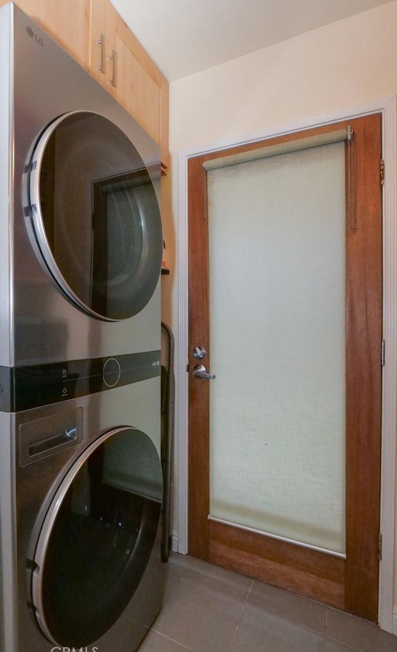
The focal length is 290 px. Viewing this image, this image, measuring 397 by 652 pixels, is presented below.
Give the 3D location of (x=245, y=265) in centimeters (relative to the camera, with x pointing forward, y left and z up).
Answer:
(144, -23, 30)

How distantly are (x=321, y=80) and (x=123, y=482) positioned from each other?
1.81 m

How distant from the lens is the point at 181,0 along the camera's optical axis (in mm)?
1182

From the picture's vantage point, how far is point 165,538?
1.46 meters

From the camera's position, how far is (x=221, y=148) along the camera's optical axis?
147cm

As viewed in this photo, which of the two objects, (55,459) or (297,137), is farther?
(297,137)

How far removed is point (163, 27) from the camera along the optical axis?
1.29 meters

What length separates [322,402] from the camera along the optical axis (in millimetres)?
1303

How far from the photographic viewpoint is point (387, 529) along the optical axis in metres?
1.17

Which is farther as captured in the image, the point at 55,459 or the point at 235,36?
the point at 235,36

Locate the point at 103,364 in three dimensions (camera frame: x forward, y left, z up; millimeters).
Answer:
(850, 279, -113)

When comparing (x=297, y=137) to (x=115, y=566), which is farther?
(x=297, y=137)

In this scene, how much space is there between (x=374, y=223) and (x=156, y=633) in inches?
72.3

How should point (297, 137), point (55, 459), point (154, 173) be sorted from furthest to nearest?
1. point (297, 137)
2. point (154, 173)
3. point (55, 459)

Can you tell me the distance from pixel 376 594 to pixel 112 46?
2487mm

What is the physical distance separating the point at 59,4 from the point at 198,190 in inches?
31.6

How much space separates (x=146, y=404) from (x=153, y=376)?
0.10 metres

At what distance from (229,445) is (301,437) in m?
0.36

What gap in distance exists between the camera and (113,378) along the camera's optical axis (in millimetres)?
890

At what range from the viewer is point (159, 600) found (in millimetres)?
1162

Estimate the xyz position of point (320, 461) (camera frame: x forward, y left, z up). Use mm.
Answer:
(1308, -546, -610)

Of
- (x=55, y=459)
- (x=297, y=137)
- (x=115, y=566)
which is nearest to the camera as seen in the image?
(x=55, y=459)

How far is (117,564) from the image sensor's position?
2.98ft
